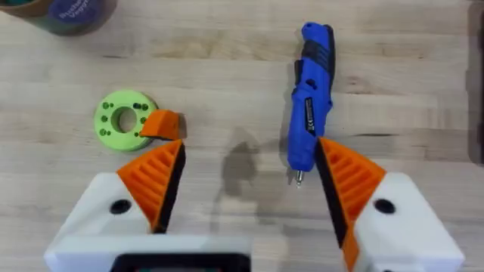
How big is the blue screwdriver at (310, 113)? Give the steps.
Actual span ≈ 20.0 cm
Edges: (305, 171), (318, 24)
Span in the image = sqrt((318 - 305)^2 + (171 - 24)^2) = 148 px
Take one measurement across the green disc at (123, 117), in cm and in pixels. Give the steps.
Actual span ≈ 8.6 cm
Edges: (117, 150), (130, 90)
Span in the image = sqrt((130 - 117)^2 + (150 - 90)^2) = 61 px
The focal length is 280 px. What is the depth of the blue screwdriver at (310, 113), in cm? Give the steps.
Distance = focal length * actual span / span in the image = 280 * 20.0 / 148 = 37.8 cm
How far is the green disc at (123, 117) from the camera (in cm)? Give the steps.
Distance = focal length * actual span / span in the image = 280 * 8.6 / 61 = 39.5 cm
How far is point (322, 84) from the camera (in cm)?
36.4
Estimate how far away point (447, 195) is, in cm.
37.9
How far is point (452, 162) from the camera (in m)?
0.383
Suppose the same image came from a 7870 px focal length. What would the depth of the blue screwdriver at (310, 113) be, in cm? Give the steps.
Distance = focal length * actual span / span in the image = 7870 * 20.0 / 148 = 1063.5 cm
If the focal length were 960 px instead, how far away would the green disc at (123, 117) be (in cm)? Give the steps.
Distance = focal length * actual span / span in the image = 960 * 8.6 / 61 = 135.3 cm
